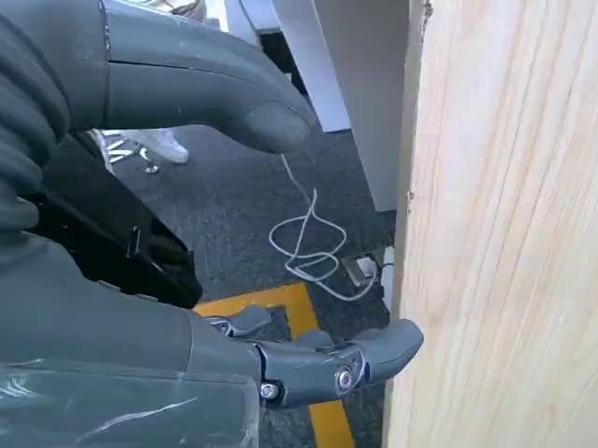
Is the spot at (x=535, y=293) more remote from the camera than the spot at (x=220, y=273)?
A. Yes
B. No
Answer:
B
Ranking the spot at (x=460, y=259) and the spot at (x=331, y=260) by distance from the camera, which comes out farther?
A. the spot at (x=331, y=260)
B. the spot at (x=460, y=259)
Answer:
A
In terms of distance from the camera, by what margin does the spot at (x=213, y=165) exceed the spot at (x=566, y=303)?
A. 49 inches
B. 81 inches
C. 134 inches
Answer:
A
How far away does the spot at (x=238, y=211) sit from the point where this was shot?
A. 100 inches
B. 52 inches
Answer:
B
